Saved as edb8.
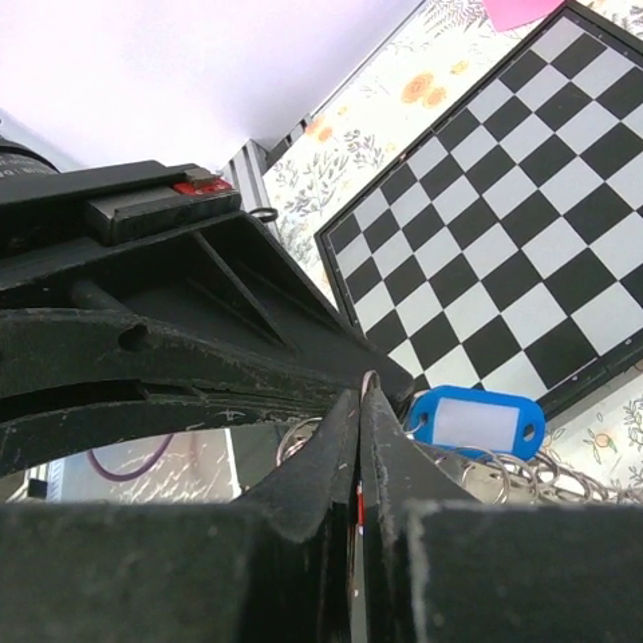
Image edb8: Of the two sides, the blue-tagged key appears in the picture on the right.
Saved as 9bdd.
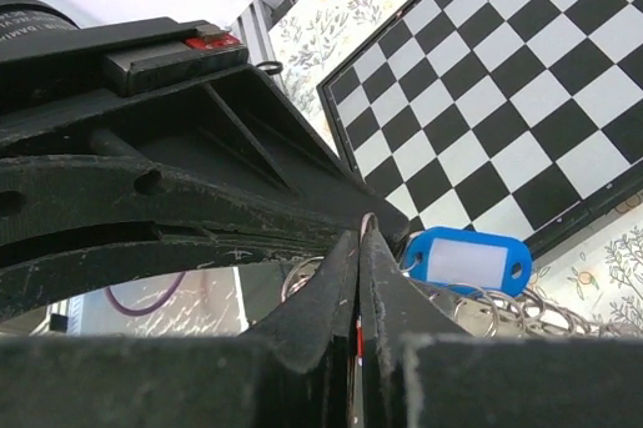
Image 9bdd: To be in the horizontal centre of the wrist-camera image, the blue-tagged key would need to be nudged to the left.
